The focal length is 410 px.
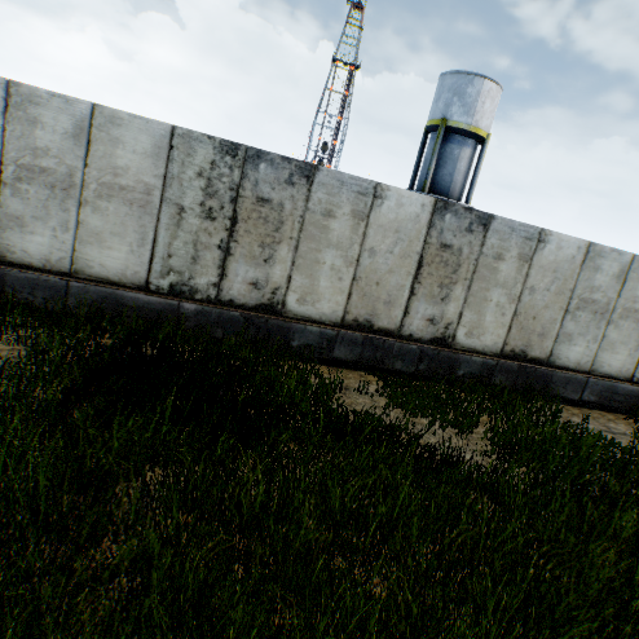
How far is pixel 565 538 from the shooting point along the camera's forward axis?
4.50 meters

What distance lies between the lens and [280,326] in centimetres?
820

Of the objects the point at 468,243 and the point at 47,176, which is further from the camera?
the point at 468,243

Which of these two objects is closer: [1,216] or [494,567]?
[494,567]

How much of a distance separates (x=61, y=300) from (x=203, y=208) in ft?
9.64

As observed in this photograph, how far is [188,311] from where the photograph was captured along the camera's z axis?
7.92 m

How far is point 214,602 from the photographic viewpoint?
3.29m

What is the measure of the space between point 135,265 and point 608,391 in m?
10.7

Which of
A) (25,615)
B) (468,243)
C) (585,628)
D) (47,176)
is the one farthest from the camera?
(468,243)

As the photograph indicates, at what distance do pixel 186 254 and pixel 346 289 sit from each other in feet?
9.91

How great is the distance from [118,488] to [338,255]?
509 cm

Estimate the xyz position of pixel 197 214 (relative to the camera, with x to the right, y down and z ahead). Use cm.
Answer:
(-215, -190, 742)

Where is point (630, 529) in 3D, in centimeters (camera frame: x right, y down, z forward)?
(358, 239, 471)

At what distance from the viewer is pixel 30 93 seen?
659 centimetres

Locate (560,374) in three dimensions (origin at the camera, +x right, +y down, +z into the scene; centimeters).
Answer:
(559, 125, 930)

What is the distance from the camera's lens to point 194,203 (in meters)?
7.35

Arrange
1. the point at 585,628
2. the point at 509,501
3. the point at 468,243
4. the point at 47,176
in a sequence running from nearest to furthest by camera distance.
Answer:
the point at 585,628
the point at 509,501
the point at 47,176
the point at 468,243

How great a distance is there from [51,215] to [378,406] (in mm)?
6439

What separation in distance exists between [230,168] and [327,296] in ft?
9.69

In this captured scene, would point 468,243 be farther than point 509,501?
Yes

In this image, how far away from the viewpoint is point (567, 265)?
27.9 ft

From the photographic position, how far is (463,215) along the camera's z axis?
312 inches

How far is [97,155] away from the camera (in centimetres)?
696
